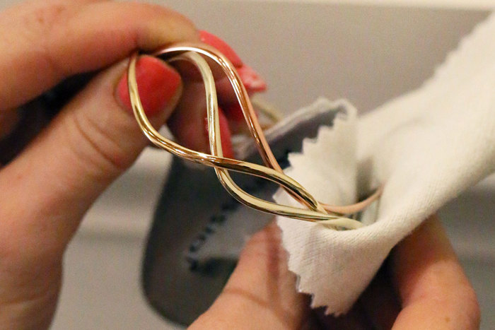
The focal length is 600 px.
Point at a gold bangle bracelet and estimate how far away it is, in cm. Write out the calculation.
Location: (217, 148)
Opposite edges: (136, 52), (353, 228)
Size in pixels = sqrt((353 - 136)**2 + (228 - 52)**2) = 279 px
Real size ~ 5.8 cm
Distance = focal length * real size / size in pixels = 600 * 5.8 / 279 = 12.5 cm
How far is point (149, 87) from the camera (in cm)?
15.0
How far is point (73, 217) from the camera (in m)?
0.166
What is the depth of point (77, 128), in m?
0.159
